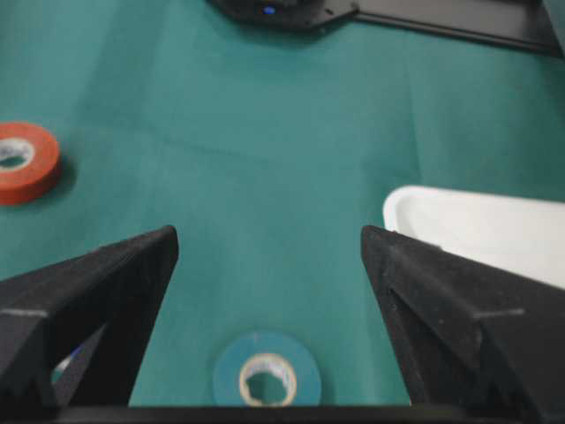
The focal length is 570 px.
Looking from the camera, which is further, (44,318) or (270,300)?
(270,300)

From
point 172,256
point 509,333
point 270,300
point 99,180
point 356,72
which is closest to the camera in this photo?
point 509,333

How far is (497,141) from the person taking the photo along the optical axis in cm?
58.4

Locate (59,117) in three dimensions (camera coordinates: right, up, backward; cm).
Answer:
(-19.3, 9.0, -50.1)

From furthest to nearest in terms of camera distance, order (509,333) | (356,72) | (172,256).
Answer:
1. (356,72)
2. (172,256)
3. (509,333)

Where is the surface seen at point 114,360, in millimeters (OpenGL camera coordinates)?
(-35, -30, -121)

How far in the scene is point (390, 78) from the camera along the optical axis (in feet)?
2.043

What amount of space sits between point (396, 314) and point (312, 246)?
1.072 ft

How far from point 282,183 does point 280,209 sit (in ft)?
0.100

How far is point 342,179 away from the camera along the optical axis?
1.676 ft

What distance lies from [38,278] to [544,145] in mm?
590

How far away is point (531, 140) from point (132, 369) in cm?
56.7

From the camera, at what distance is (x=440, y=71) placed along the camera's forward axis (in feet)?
2.122

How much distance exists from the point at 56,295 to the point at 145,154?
40.8 centimetres

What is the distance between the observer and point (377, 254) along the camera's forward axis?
0.140 meters

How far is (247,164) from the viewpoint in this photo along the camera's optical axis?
503 millimetres

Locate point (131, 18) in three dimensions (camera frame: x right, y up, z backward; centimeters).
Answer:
(-15.9, 21.5, -61.1)

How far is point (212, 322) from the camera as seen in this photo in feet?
1.316

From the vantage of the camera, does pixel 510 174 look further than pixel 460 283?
Yes

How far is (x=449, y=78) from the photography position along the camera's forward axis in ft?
2.107

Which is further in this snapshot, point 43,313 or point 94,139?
point 94,139

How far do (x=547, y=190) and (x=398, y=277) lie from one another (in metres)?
0.484

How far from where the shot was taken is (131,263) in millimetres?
118
